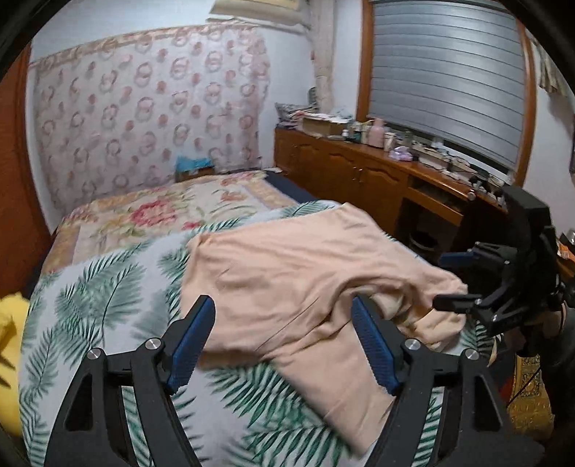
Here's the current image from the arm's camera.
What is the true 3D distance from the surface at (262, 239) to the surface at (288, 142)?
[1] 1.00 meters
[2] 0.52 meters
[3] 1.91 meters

3

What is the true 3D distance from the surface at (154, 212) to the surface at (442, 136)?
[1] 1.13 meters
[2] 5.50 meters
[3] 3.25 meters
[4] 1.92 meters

4

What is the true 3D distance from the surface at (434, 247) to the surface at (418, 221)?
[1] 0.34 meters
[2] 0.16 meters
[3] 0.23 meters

3

